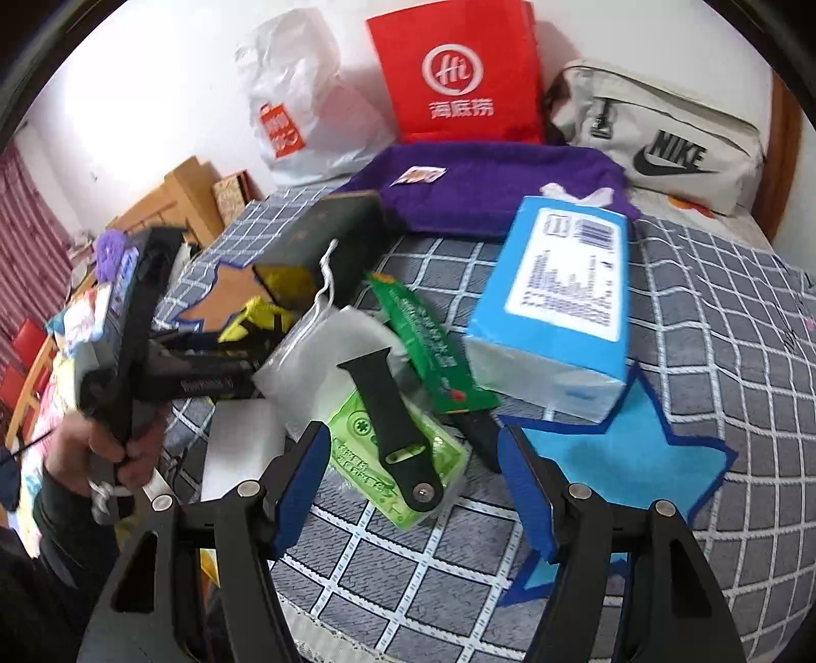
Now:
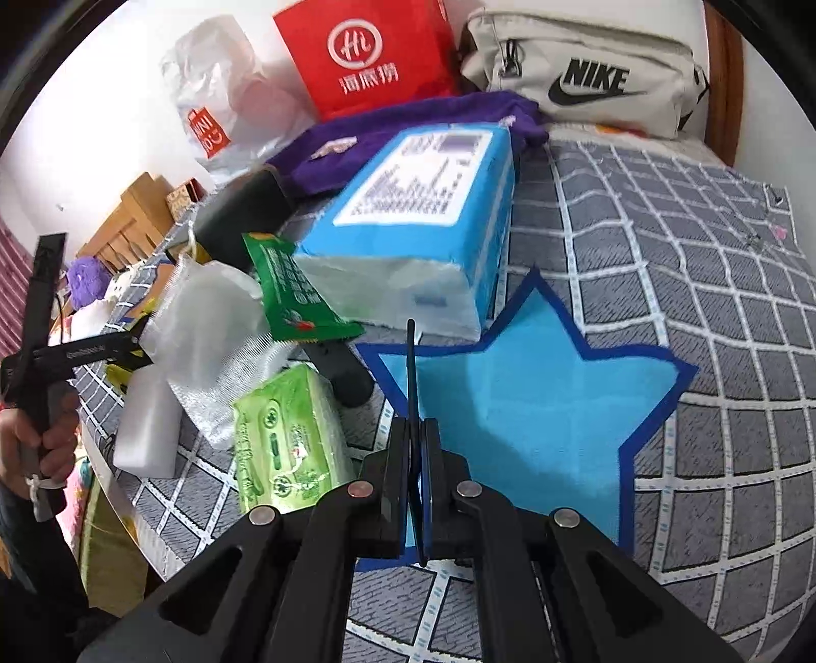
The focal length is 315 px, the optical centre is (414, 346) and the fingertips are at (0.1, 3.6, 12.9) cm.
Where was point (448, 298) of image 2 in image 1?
[598, 397]
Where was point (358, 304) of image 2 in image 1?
[504, 381]
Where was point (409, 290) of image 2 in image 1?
[567, 386]
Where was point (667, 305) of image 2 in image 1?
[725, 403]
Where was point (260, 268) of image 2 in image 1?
[397, 321]
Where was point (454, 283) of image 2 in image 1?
[610, 390]
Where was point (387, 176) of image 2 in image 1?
[542, 263]
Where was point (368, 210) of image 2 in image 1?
[538, 303]
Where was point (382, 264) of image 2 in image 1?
[557, 366]
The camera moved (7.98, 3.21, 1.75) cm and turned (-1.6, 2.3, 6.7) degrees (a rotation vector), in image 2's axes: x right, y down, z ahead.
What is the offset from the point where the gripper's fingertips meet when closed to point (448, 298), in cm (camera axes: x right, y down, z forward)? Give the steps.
Match in image 1: (598, 397)
Lens distortion: too large to triangulate
Depth ≈ 13.4 cm
Right of the camera = (x - centre x) × depth / focal length = (448 - 414) × 13.4 / 315 = 1.4 cm
Down from the camera = (y - centre y) × depth / focal length = (298 - 346) × 13.4 / 315 = -2.0 cm
Offset = (right, down, depth) - fingertips = (1.4, -2.0, 13.4) - (0.1, 3.6, 12.9) = (1.3, -5.6, 0.5) cm
Is that point where the fingertips would close? no
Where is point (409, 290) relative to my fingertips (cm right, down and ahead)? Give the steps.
Match in image 1: (567, 386)
Lens distortion: too large to triangulate
Depth ≈ 13.8 cm
Right of the camera = (x - centre x) × depth / focal length = (409 - 414) × 13.8 / 315 = -0.2 cm
Down from the camera = (y - centre y) × depth / focal length = (290 - 346) × 13.8 / 315 = -2.5 cm
Offset = (right, down, depth) - fingertips = (-0.2, -2.5, 13.8) - (0.1, 3.6, 12.9) = (-0.3, -6.1, 0.9) cm
Is that point where the fingertips would close? no
